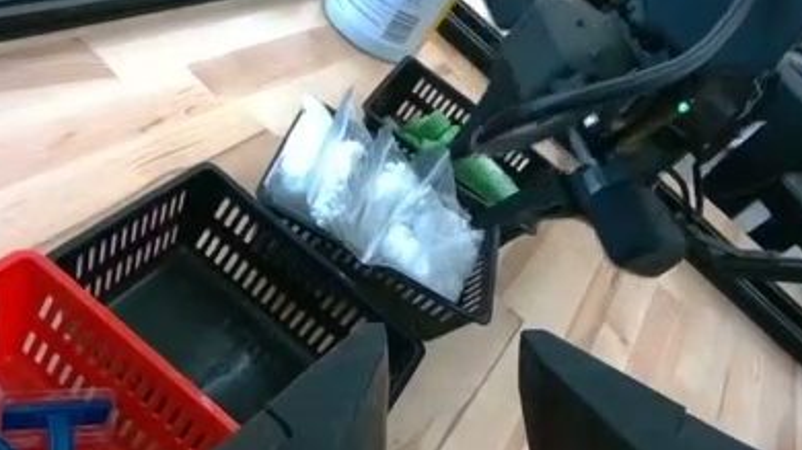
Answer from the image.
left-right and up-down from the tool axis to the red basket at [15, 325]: left 6.8 inches; down 3.0 inches
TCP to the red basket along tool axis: 6.0 inches
